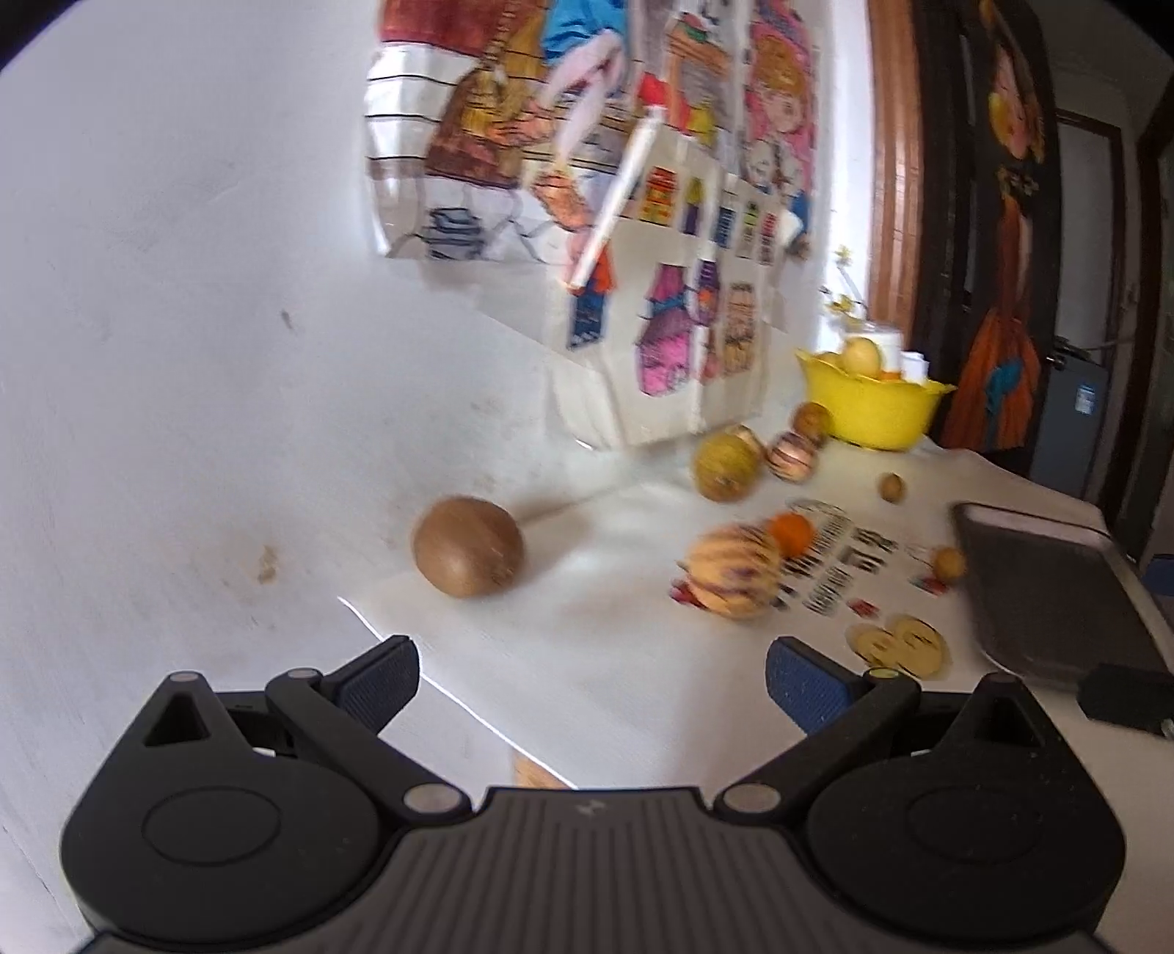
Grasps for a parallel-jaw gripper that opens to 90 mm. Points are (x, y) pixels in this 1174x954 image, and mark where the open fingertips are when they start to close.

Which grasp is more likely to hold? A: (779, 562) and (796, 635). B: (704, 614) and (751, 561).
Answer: B

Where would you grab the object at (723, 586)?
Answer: [[663, 579], [797, 595]]

